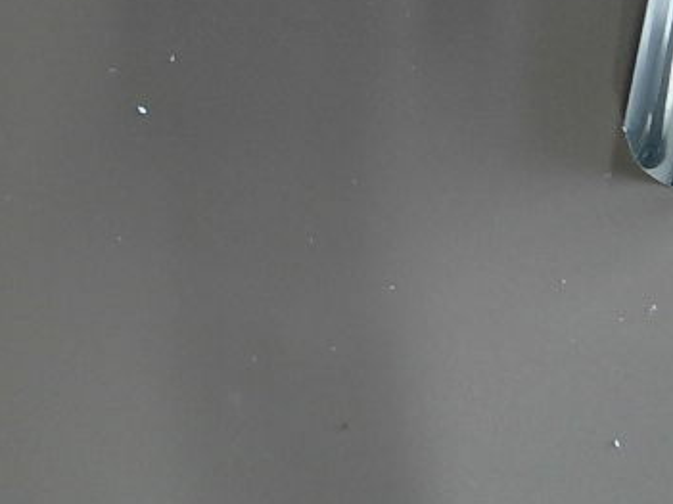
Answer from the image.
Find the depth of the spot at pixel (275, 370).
36.0 centimeters

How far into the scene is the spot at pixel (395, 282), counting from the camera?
34.9 centimeters

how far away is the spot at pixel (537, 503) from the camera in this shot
35.3 centimeters

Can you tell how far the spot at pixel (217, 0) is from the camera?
34.3 centimeters

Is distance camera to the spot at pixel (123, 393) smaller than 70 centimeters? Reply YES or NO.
YES

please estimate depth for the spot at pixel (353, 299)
35.2 centimeters

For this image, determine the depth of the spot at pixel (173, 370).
36.6 centimeters

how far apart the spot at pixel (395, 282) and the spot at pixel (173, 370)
9.5 centimeters

